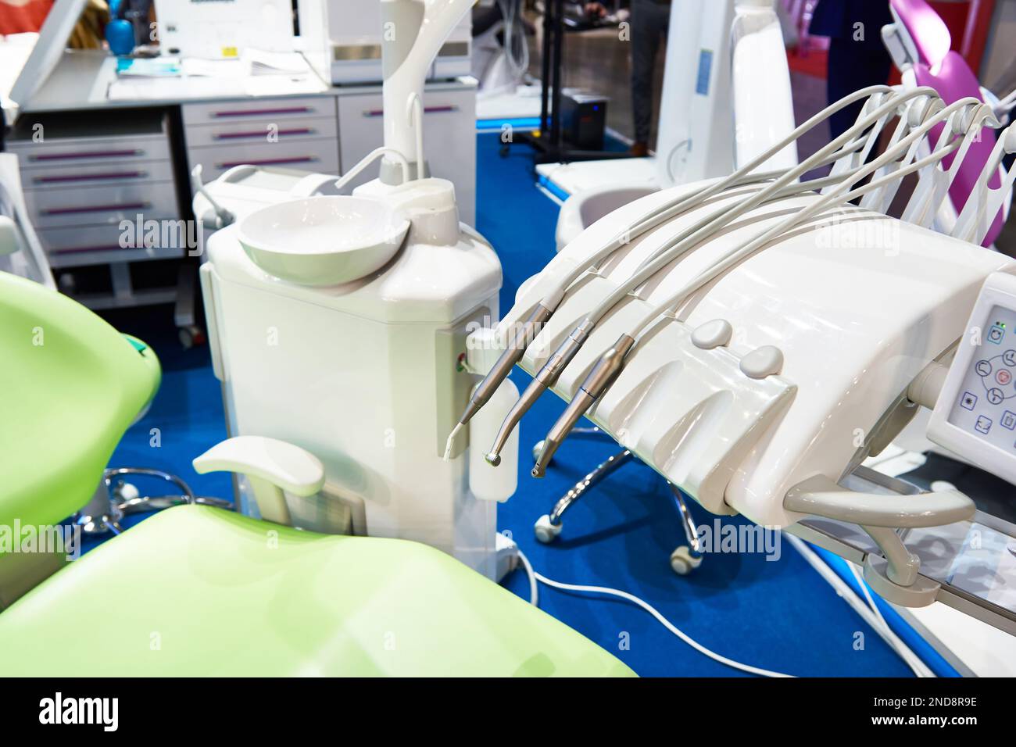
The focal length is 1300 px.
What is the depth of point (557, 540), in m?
2.746
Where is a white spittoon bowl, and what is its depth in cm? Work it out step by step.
Position in the image: (322, 238)
Edge pixels: (241, 242), (407, 230)
Size in the image = sqrt((407 - 241)^2 + (242 - 230)^2) = 166 px
Real size ≈ 26.0 cm
Depth = focal length * real size / size in the image = 1300 * 26.0 / 166 = 203.6 cm
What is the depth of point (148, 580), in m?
1.865
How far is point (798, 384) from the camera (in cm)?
135.8
